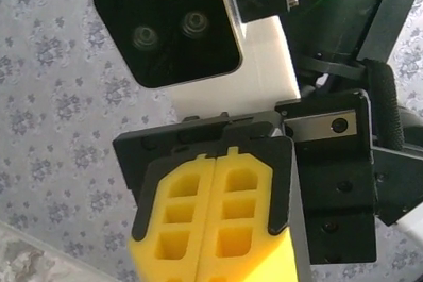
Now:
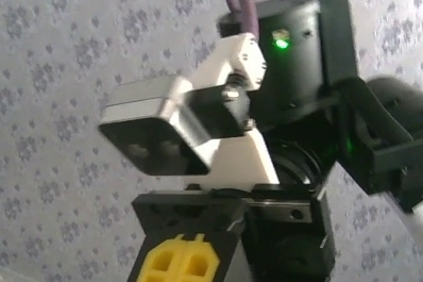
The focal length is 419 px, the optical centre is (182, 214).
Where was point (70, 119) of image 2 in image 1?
[54, 42]
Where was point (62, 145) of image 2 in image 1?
[41, 70]
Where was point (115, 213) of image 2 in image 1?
[93, 153]
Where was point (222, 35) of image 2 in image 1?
out of view
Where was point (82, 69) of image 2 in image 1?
out of view
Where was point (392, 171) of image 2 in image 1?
moved
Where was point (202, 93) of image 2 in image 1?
moved
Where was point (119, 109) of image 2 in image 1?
moved
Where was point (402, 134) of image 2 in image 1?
moved
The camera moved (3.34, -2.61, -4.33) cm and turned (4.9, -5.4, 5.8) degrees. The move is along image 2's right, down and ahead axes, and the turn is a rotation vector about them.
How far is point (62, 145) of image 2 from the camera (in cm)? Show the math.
Match in image 1: (41, 70)
Lens distortion: small
With the camera's turn undone = (41, 70) rotated by (-4.9, 5.4, -5.8) degrees = (75, 124)
Disparity in y = 124 - 145 = -21 px
Pixels from centre = 124 - 214 = -90 px
Depth = (focal length * move down - pixels from centre * move ahead) / disparity = (419 * (-2.61) - (-90) * (-4.33)) / (-21) = (-1093.59 - 389.7) / (-21) = -1483.29 / (-21) = 70.6 cm
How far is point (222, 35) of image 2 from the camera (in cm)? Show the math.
Match in image 1: out of view, so can't triangulate
Depth ~ 23.5 cm
